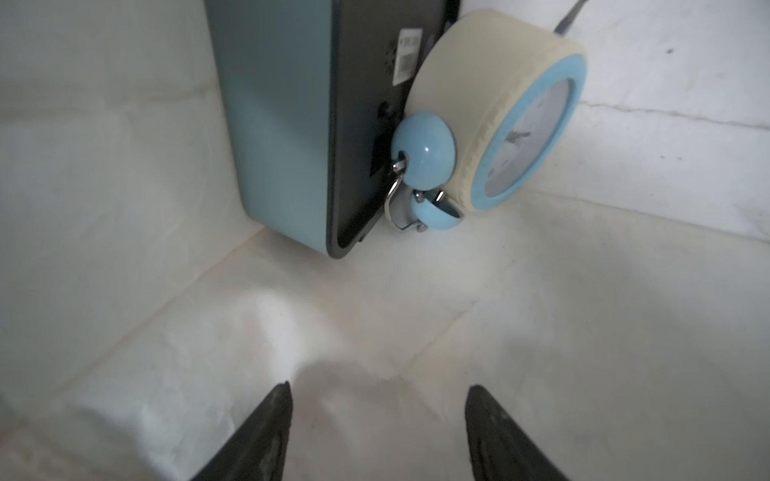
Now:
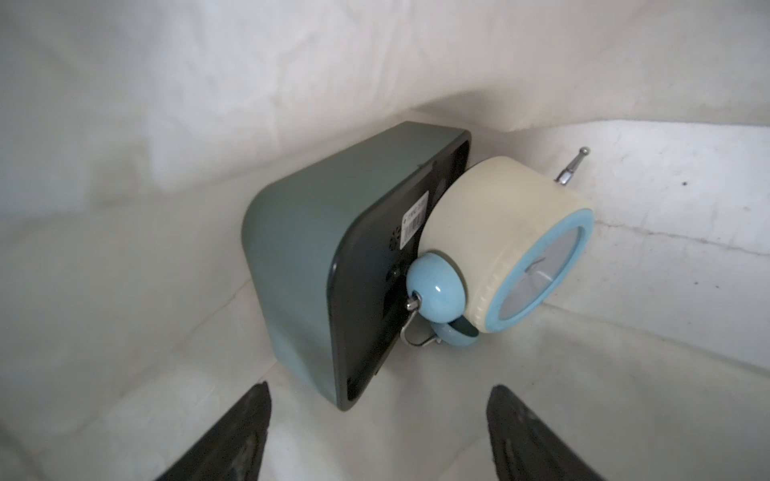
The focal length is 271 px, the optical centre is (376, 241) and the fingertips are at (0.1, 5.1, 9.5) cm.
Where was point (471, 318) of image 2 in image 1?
[457, 193]
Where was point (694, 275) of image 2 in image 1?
[662, 148]
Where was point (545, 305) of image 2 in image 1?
[525, 189]
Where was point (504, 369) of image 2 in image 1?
[486, 251]
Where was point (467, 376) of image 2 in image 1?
[451, 260]
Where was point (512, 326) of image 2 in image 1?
[495, 208]
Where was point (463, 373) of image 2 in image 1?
[447, 257]
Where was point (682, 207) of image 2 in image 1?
[662, 79]
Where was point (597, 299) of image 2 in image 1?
[574, 180]
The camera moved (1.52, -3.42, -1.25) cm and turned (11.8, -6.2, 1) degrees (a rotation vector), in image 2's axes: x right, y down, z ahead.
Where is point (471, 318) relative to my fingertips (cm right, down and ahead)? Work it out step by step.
Match in image 1: (457, 193)
Lens distortion: small, but non-square pixels can throw off triangulation
Estimated depth ≈ 13.6 cm
Right of the camera ≈ 4.8 cm
Down from the camera ≈ 3.6 cm
Offset = (right, down, depth) - fingertips = (4.8, 3.6, 13.6) - (0.1, 5.1, 9.5) = (4.7, -1.5, 4.1) cm
Between the fingers? no
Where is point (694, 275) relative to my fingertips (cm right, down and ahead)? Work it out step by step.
Match in image 1: (662, 148)
Lens distortion: small, but non-square pixels can throw off triangulation
Estimated depth ≈ 14.3 cm
Right of the camera ≈ 16.9 cm
Down from the camera ≈ 1.6 cm
Offset = (right, down, depth) - fingertips = (16.9, 1.6, 14.3) - (0.1, 5.1, 9.5) = (16.8, -3.5, 4.8) cm
Between the fingers? no
